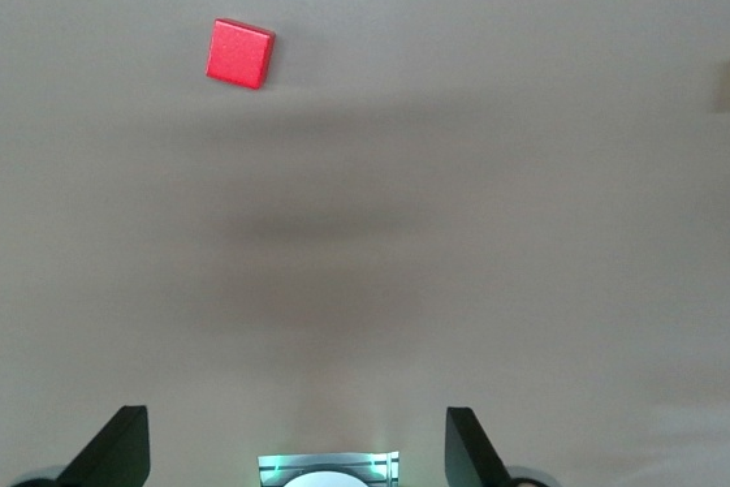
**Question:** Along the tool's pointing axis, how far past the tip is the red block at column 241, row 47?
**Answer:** Something like 11.5 in.

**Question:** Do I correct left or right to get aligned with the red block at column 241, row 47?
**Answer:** My answer: left.

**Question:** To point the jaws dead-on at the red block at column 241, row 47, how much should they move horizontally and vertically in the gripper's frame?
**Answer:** It's 2.7 in left and 7.7 in up.

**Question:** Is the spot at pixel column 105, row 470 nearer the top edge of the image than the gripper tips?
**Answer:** No.

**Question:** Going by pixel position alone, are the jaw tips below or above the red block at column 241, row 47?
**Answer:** In the picture, the jaw tips are below the red block at column 241, row 47.

